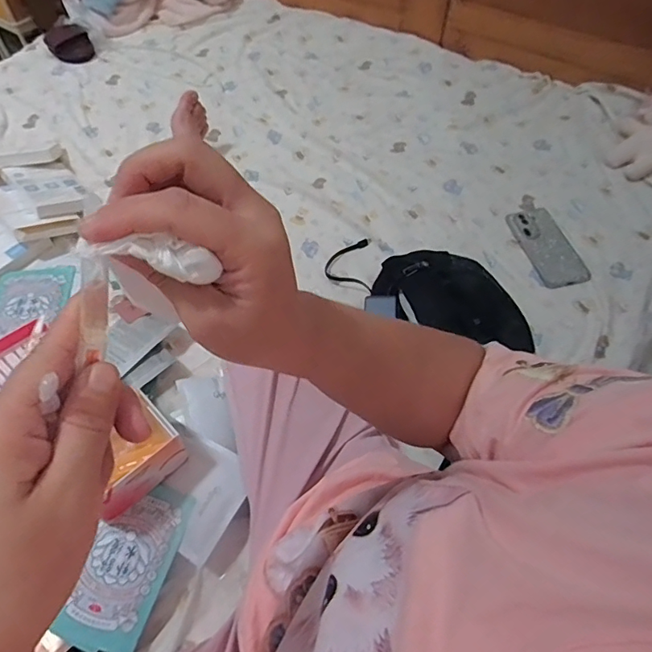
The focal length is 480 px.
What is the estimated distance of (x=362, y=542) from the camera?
312 mm

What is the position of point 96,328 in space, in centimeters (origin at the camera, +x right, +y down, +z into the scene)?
(-9.5, 0.1, 19.8)

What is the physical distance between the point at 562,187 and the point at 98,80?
41.98 inches

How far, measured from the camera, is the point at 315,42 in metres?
1.239

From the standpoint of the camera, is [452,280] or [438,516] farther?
[452,280]

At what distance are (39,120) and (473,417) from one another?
1.136 m

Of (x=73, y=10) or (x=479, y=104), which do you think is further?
(x=73, y=10)

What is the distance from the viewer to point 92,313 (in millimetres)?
197

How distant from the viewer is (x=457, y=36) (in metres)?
1.266

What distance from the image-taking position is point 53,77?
1123 millimetres

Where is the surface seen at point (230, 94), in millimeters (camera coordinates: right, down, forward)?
(-227, -550, 1135)

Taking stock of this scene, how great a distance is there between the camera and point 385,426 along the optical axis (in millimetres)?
352

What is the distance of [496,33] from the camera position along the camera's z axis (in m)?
1.210

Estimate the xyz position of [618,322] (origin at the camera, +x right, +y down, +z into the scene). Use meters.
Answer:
(0.458, -0.006, 0.747)

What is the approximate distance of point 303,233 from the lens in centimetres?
86.5

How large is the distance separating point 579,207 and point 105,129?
0.984 m

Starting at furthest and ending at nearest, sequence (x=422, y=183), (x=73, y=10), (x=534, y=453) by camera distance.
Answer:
(x=73, y=10)
(x=422, y=183)
(x=534, y=453)

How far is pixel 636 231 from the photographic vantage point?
877 mm

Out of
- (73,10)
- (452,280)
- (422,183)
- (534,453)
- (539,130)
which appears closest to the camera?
(534,453)

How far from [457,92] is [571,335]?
660 mm

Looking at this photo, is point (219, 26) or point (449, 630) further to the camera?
point (219, 26)

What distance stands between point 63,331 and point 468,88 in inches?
45.16

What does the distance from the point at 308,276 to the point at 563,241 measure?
462 millimetres
